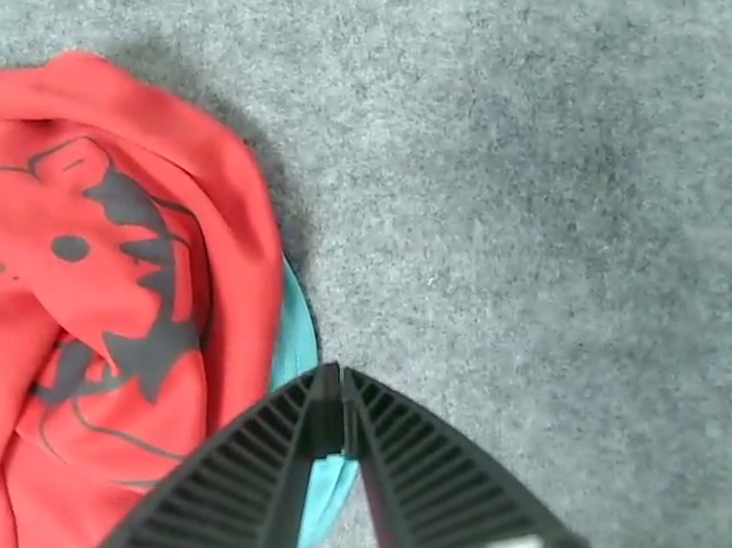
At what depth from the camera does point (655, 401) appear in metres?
0.244

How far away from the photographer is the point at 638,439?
24.5cm

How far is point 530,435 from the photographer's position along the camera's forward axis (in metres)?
0.249

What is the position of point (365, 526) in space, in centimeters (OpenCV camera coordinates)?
(0.0, 10.9, 25.5)

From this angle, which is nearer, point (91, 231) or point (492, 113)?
point (91, 231)

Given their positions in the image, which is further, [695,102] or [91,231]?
[695,102]

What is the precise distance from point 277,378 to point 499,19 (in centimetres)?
17.4

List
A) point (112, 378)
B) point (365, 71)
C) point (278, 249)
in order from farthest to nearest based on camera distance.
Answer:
point (365, 71)
point (278, 249)
point (112, 378)

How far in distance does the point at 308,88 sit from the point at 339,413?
0.170m

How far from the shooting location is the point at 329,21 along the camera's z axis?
251mm

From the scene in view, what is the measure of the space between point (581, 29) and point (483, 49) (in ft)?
0.133

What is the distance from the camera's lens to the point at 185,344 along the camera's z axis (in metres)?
0.199

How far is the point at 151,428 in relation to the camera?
19.9cm

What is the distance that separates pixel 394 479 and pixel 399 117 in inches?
7.28

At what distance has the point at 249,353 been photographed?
21.9 centimetres

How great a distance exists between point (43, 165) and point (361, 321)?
131 millimetres

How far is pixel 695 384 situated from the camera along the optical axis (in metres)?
0.243

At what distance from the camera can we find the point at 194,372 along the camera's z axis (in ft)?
0.662

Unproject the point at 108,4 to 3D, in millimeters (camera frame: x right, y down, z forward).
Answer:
(-112, -117, 260)

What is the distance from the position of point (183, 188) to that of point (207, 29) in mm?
82

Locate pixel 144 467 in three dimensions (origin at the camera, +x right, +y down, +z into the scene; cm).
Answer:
(-7.4, 6.5, 19.9)

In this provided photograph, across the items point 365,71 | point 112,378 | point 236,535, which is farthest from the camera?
point 365,71

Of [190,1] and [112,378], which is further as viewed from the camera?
[190,1]
